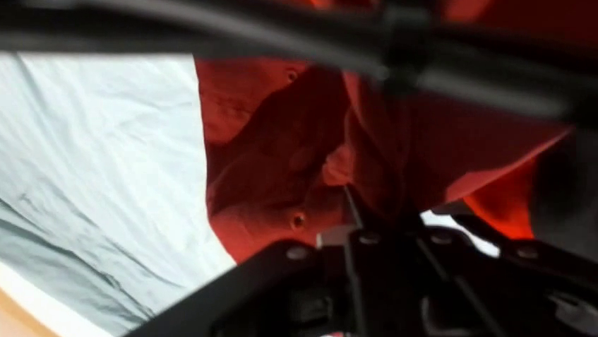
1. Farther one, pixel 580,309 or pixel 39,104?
pixel 39,104
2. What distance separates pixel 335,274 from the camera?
12.3cm
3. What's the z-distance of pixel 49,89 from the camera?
73.9cm
